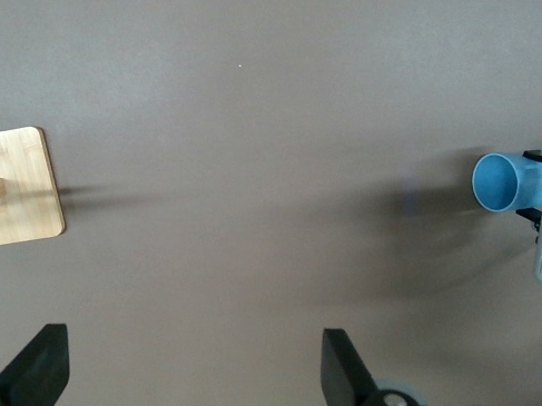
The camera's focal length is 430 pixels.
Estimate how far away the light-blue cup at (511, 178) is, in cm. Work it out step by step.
Physical size: about 6.9 cm
Opposite edges: (511, 154), (511, 209)
Apparent size = 209 - 154 = 55 px
Distance from the camera = focal length * physical size / apparent size = 430 * 6.9 / 55 = 53.9 cm
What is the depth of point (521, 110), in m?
0.594
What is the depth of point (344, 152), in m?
0.606
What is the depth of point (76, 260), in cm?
63.9
